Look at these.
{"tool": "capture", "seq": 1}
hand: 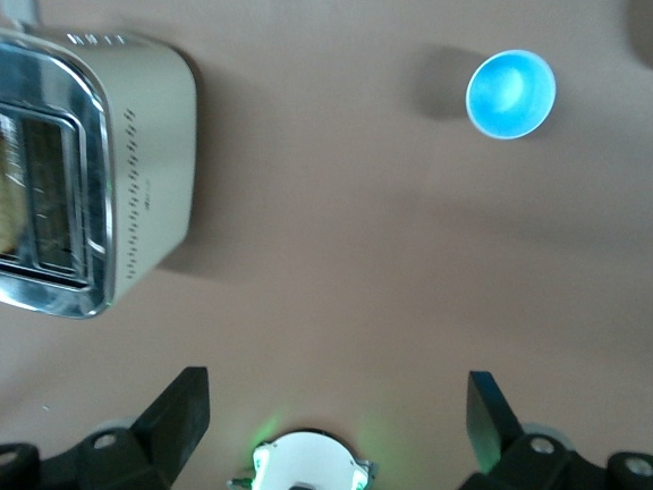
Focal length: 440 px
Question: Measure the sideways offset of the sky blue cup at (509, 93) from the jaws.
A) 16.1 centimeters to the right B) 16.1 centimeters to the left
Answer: A

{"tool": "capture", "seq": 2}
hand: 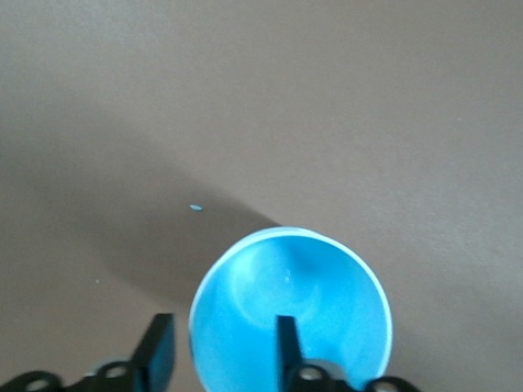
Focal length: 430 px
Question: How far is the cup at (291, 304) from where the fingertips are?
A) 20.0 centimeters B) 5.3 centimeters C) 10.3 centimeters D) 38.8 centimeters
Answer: C

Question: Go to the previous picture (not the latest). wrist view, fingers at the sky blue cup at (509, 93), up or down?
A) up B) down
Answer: A

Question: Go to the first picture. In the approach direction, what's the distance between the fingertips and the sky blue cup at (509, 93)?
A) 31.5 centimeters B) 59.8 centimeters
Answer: A

